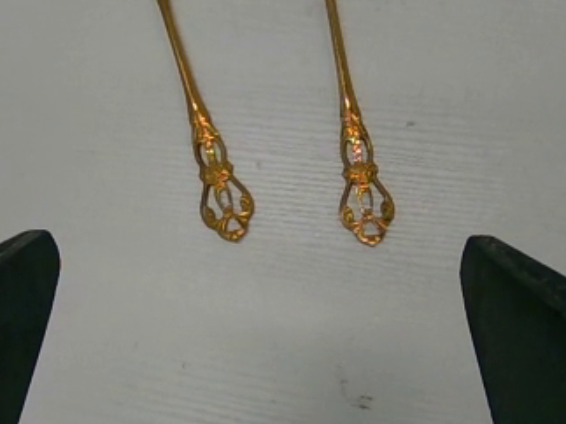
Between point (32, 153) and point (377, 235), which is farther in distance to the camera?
point (32, 153)

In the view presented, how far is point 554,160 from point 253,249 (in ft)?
0.477

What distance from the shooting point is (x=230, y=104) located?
333 millimetres

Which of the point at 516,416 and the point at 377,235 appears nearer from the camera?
the point at 516,416

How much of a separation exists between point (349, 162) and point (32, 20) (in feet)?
0.593

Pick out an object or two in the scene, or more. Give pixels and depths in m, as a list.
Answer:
- gold spoon (330, 2): 0.330 m
- gold fork (169, 39): 0.339 m

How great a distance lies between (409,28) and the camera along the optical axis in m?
0.326

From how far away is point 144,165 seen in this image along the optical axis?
336mm

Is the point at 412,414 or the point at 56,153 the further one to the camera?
the point at 56,153

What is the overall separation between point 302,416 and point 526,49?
7.86 inches

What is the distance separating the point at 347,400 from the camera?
1.032ft

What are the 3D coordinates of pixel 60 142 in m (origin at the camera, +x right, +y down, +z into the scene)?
(-0.112, -0.035, 0.342)

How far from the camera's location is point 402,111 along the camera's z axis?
323 mm

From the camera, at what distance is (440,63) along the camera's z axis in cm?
32.3

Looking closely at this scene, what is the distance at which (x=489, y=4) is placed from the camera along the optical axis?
1.058 ft

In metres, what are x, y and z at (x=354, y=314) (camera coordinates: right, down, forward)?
(0.033, 0.047, 0.318)

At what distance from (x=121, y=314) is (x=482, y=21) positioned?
0.222m

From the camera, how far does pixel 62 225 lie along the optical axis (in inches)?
13.31
